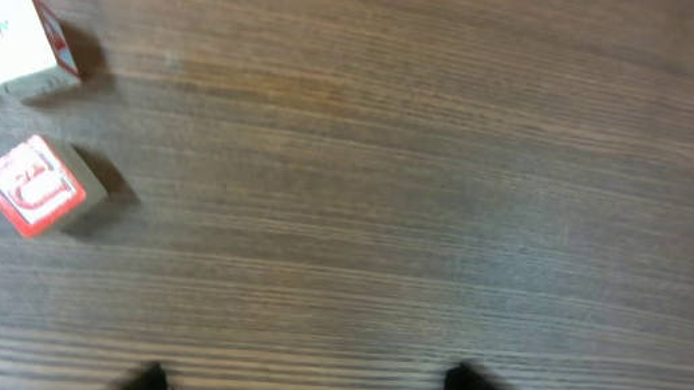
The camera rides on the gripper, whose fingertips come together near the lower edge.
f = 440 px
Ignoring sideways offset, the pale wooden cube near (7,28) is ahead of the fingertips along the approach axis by 4.3 in.
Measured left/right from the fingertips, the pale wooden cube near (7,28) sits 4.5 in left.
